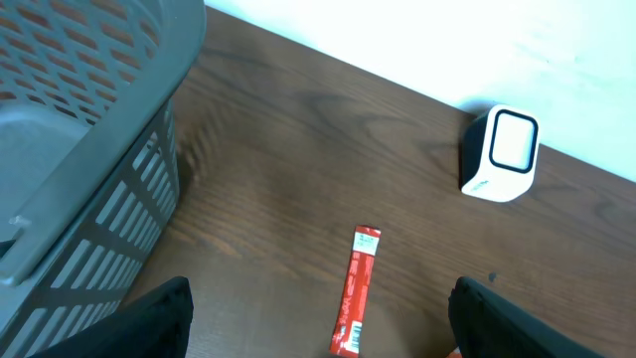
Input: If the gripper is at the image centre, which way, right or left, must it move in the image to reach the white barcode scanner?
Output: Right.
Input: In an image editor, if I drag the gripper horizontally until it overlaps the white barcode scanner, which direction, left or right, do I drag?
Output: Right.
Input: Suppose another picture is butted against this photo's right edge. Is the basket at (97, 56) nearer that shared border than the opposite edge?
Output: No.
